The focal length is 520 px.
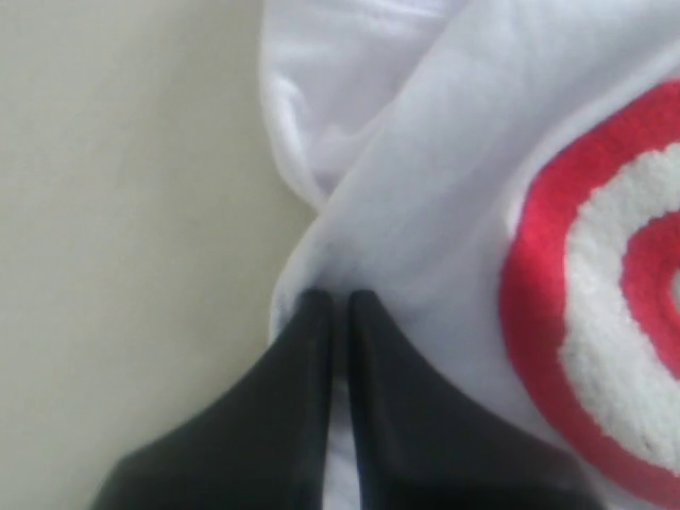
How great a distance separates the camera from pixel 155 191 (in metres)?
0.128

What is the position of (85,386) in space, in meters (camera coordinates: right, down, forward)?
(-0.062, 0.038, 0.129)

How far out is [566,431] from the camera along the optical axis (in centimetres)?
13.0

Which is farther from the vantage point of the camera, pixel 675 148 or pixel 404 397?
pixel 675 148

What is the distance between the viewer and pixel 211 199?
0.423 feet

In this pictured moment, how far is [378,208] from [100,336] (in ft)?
0.245

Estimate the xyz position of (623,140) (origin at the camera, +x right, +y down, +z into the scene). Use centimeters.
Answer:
(6.8, -2.2, 12.7)

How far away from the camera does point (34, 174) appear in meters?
0.128

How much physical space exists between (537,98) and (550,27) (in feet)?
0.053

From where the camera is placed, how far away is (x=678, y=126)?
0.409 feet

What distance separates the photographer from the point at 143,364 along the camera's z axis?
5.08 inches

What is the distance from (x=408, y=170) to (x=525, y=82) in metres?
0.034

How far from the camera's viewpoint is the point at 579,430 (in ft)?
0.423

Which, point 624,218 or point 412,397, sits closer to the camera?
point 412,397

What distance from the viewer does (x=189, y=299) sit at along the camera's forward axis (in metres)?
0.129

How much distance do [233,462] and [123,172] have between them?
0.089m

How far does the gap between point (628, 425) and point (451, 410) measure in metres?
0.076

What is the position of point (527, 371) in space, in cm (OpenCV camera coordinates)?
(4.7, 3.5, 13.0)

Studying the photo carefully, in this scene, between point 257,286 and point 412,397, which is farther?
point 257,286

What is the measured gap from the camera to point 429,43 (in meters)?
0.127

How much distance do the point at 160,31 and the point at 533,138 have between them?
9.5 cm
